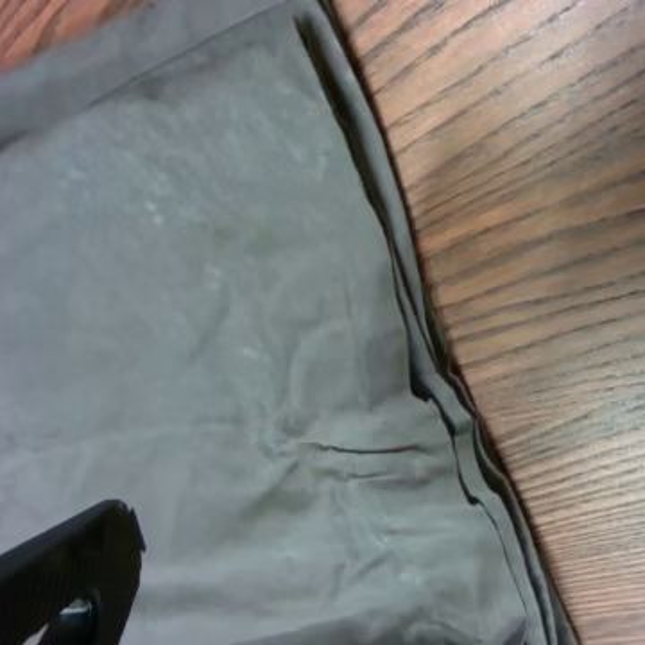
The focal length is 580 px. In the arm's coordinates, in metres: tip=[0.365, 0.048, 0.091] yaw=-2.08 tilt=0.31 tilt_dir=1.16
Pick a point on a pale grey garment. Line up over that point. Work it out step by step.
Pale grey garment: at (158, 346)
Where the gripper would land: (509, 299)
Error right in the image ≈ -0.141 m
Error up in the image ≈ -0.042 m
Image right, in the arm's axes = (cos(yaw), sin(yaw)) = (cos(-2.08), sin(-2.08)) = (-0.487, -0.873)
Image up, in the arm's axes = (-sin(yaw), cos(yaw)) = (0.873, -0.487)
Move = error right × image right + error up × image up = -0.141 × (-0.487, -0.873) + (-0.042) × (0.873, -0.487) = (0.032, 0.144) m
Goal = tip + move = (0.365, 0.048) + (0.032, 0.144) = (0.397, 0.192) m
Length of the move = √(0.032² + 0.144²) = 0.148 m
Lined up already (within 0.02 m)? 0.148 ≥ 0.02, so no
